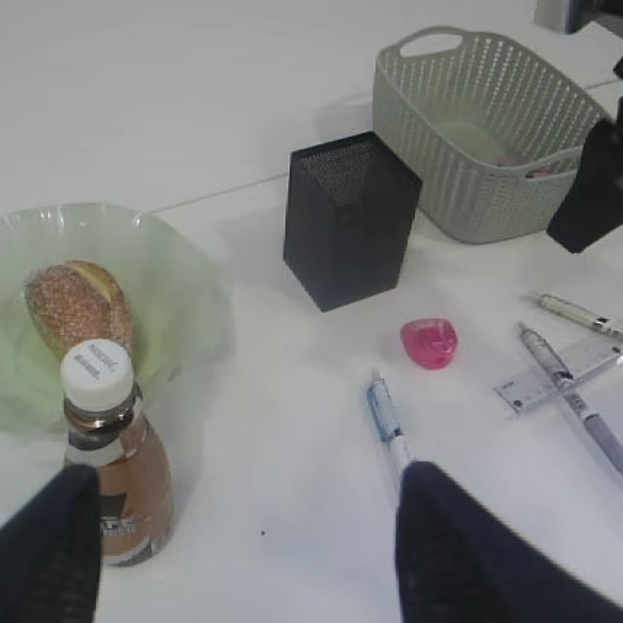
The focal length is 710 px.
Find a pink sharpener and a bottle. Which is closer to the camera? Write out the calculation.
Pink sharpener: pixel (430, 341), depth: about 53.3 cm
Bottle: pixel (112, 437), depth: about 34.6 cm
Compare the depths: 34.6 < 53.3
Closer: bottle
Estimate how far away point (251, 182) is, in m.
0.69
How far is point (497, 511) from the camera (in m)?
0.46
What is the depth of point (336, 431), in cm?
50.0
